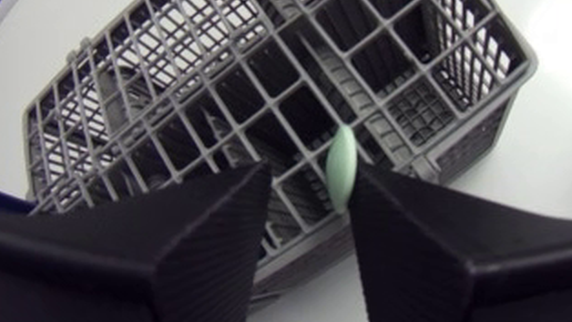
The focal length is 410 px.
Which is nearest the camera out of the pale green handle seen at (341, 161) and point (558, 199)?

pale green handle seen at (341, 161)

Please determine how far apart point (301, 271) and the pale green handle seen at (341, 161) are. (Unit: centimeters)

12.3

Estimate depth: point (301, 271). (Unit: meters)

0.208

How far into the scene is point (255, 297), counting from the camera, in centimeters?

19.8

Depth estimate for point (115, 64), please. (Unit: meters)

0.182

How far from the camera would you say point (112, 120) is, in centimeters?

17.6

